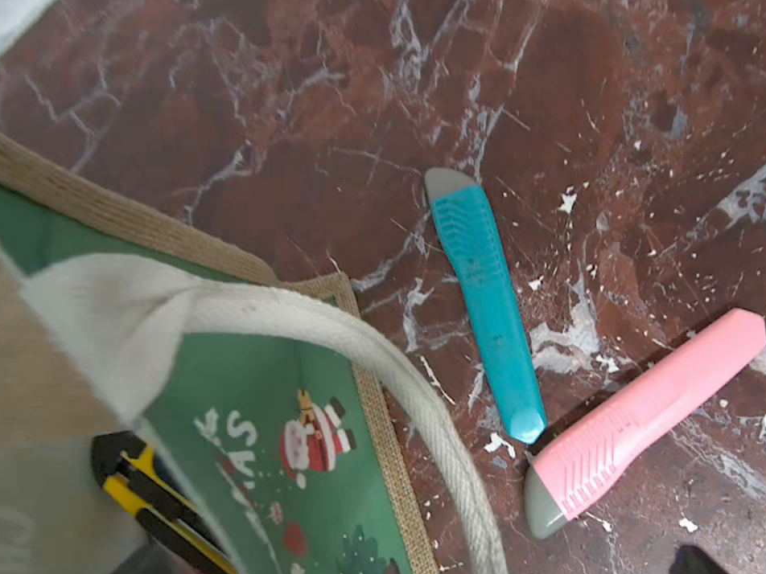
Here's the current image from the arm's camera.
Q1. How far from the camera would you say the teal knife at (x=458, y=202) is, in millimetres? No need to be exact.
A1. 322 mm from the camera.

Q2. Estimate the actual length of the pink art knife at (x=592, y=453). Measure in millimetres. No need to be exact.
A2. 155 mm or so.

